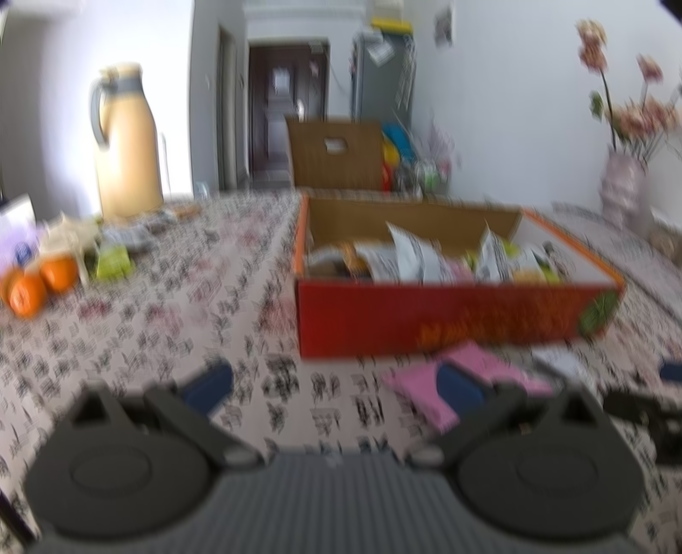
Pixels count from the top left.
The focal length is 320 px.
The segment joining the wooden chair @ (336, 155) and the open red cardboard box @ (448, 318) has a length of 1.067 metres.
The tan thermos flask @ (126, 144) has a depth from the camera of 0.451 metres.
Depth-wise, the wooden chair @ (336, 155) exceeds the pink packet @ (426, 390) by 0.969 metres.
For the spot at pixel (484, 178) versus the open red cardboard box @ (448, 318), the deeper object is the spot at pixel (484, 178).
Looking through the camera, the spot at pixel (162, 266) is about 0.360 metres away.
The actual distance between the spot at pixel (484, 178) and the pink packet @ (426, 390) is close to 1.683 metres.
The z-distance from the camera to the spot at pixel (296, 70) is 3.842 metres.
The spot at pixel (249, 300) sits 0.303 metres from the camera.
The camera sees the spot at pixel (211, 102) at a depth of 2.697 metres.
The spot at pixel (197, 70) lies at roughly 2.174 metres from the camera.
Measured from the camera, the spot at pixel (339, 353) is 0.232 metres away.
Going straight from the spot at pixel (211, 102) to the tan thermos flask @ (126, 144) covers 2.898 metres.
